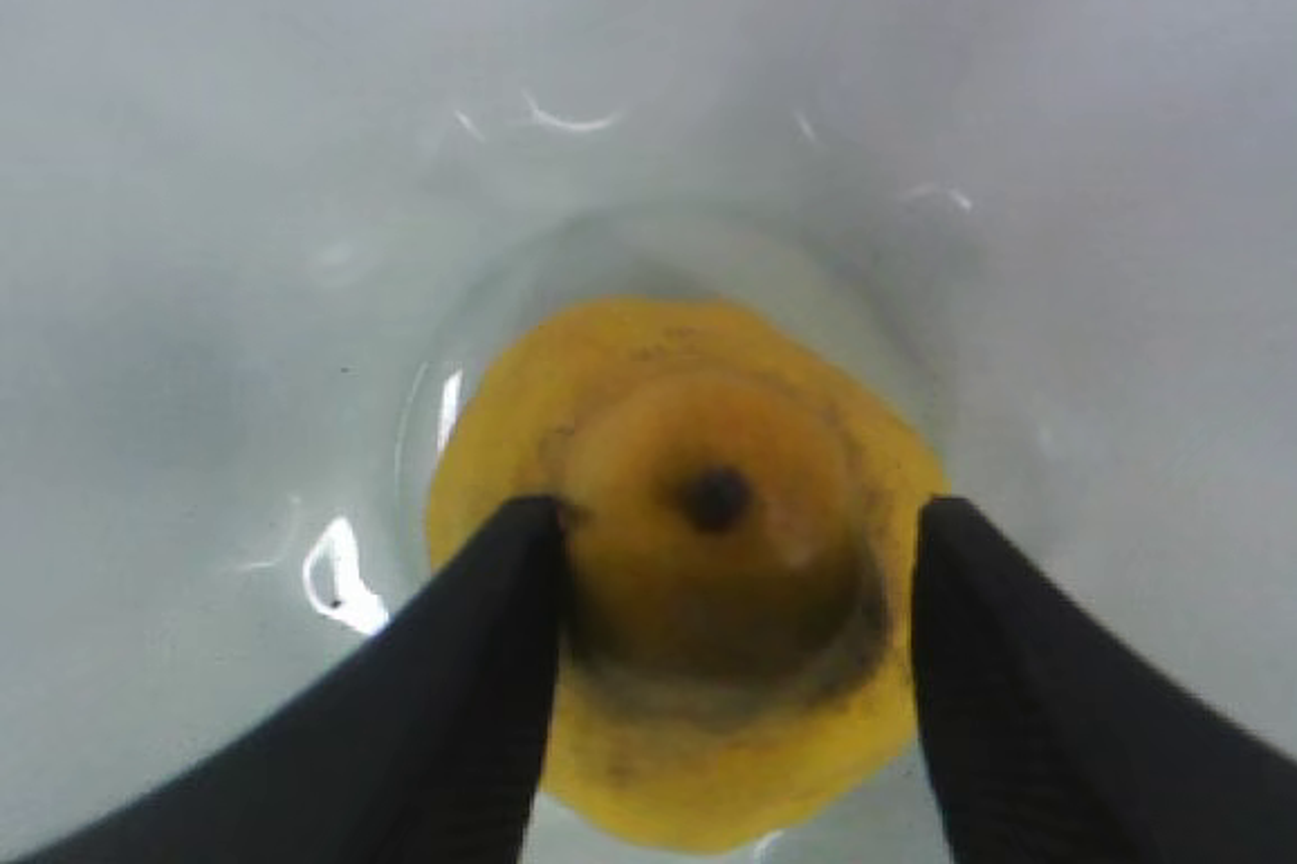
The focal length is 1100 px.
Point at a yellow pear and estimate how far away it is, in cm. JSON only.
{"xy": [741, 488], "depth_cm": 10.1}
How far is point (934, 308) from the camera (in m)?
0.19
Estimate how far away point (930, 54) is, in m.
0.17
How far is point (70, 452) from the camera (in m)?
0.15
